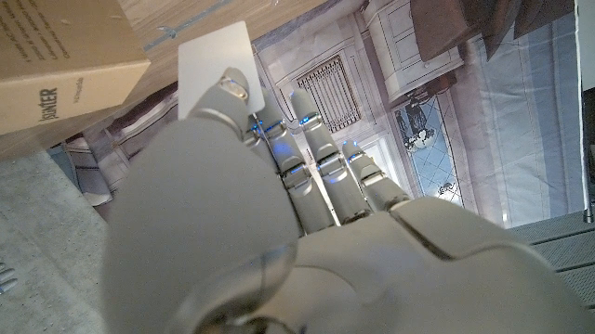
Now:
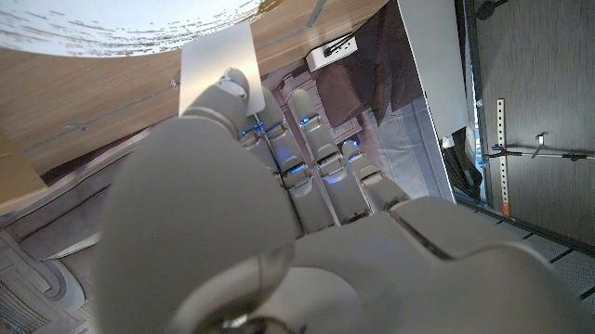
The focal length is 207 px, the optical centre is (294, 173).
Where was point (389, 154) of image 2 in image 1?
[495, 99]
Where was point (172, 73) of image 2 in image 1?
out of view
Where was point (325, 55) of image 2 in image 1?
out of view
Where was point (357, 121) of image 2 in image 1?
[458, 52]
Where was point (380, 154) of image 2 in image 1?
[483, 98]
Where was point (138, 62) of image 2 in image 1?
out of view
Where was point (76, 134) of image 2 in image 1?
[167, 48]
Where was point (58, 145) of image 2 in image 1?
[152, 61]
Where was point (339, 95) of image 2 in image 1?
[439, 15]
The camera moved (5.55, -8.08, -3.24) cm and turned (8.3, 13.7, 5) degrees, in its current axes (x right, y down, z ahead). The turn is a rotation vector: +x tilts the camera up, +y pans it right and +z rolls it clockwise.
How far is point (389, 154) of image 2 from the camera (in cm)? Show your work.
Match in image 1: (495, 99)
Lens distortion: small, but non-square pixels can throw off triangulation
Depth: about 81.9 cm
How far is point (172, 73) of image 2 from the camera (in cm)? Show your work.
Match in image 1: out of view, so can't triangulate
Depth: about 33.5 cm
